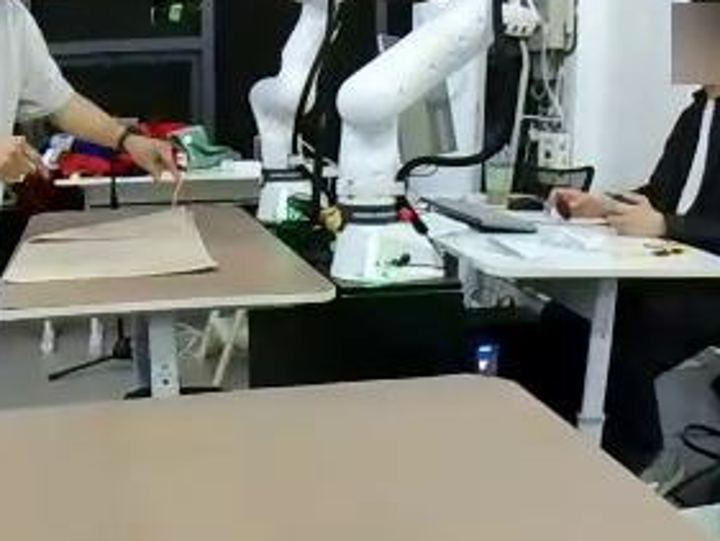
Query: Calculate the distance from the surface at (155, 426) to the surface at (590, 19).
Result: Roughly 435.5 cm.
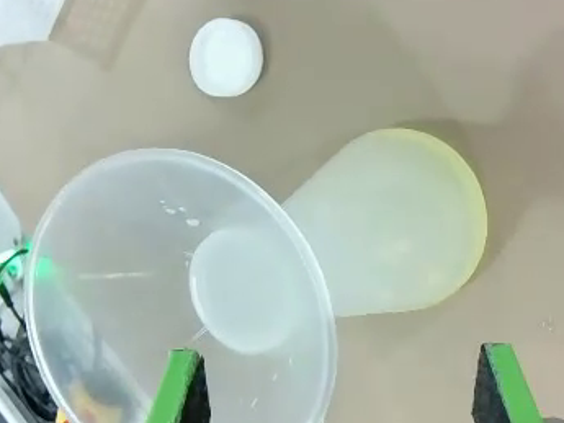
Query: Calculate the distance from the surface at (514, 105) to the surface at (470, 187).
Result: Roughly 5.1 cm.
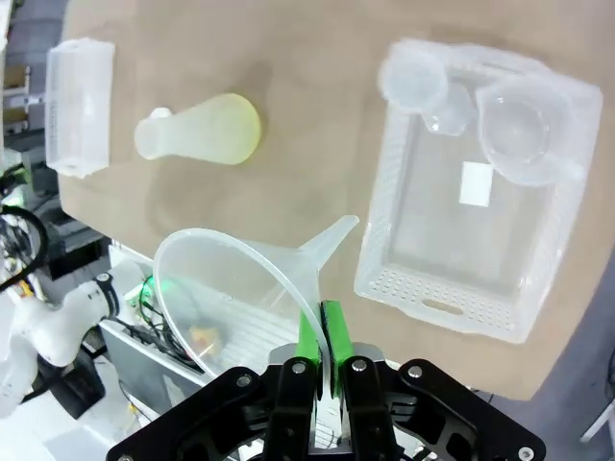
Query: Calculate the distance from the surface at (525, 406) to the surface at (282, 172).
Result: Roughly 158.9 cm.
